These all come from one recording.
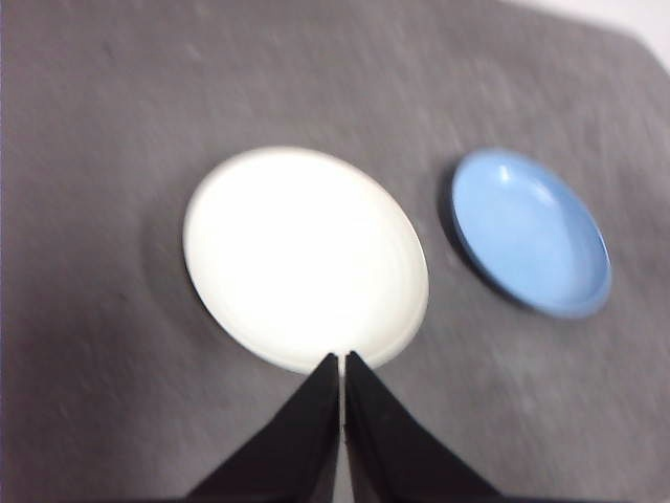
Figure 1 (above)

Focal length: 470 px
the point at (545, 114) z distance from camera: 692 mm
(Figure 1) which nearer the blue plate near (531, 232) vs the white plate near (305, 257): The white plate
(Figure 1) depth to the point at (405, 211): 478 mm
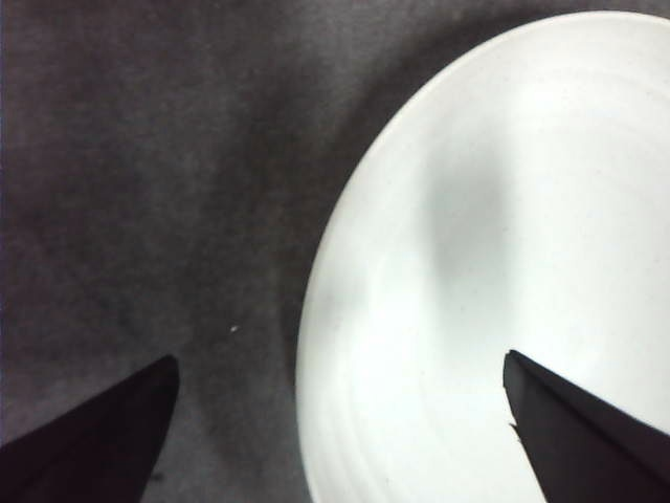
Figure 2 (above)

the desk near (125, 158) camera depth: 136 mm
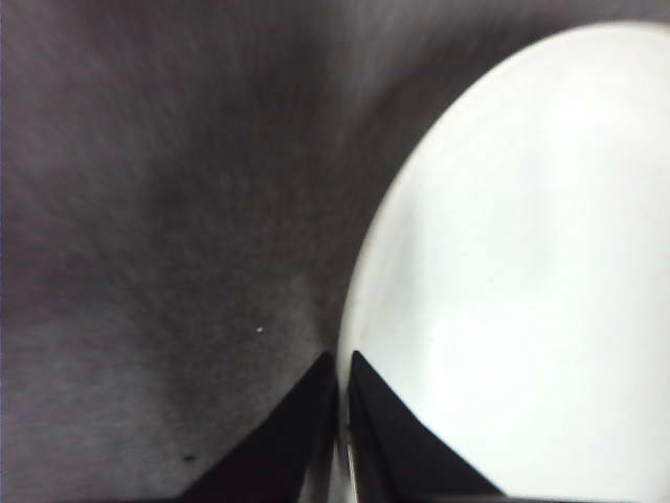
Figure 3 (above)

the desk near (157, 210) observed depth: 154 mm
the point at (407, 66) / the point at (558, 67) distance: 58 mm
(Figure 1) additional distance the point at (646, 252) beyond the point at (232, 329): 296 mm
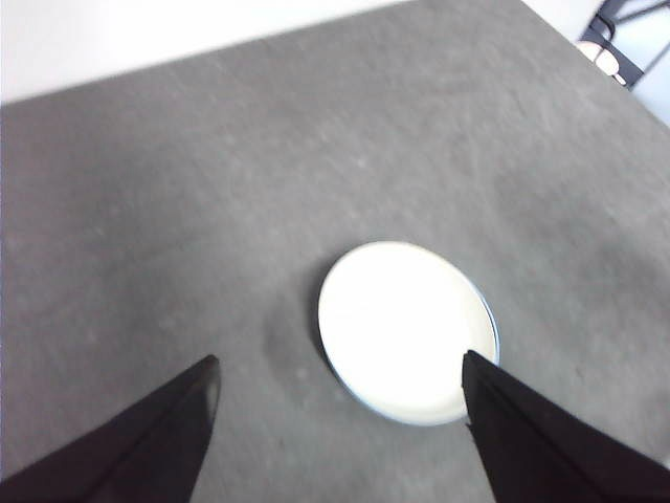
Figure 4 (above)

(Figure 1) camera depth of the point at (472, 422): 387 mm
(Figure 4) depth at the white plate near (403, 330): 535 mm
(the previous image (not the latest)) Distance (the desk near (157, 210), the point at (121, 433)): 73 mm
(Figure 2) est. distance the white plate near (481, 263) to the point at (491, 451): 65 mm
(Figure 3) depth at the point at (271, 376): 163 mm
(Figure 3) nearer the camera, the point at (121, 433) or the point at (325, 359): The point at (325, 359)
